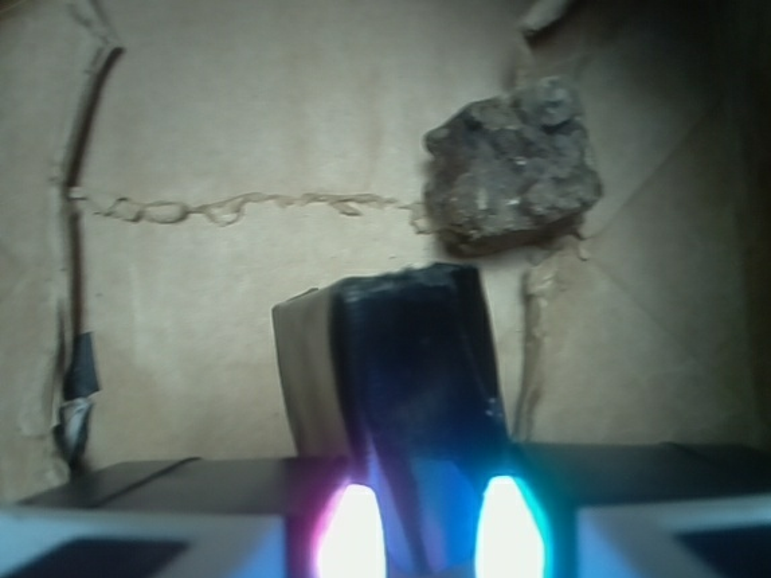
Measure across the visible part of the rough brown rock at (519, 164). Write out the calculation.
True size ≈ 3.4 cm
Endpoints: (423, 191), (588, 146)
Size in pixels = √((588 − 423)² + (191 − 146)²) = 171 px
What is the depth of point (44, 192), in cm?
9.9
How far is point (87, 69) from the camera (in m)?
0.10
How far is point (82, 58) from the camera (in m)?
0.10
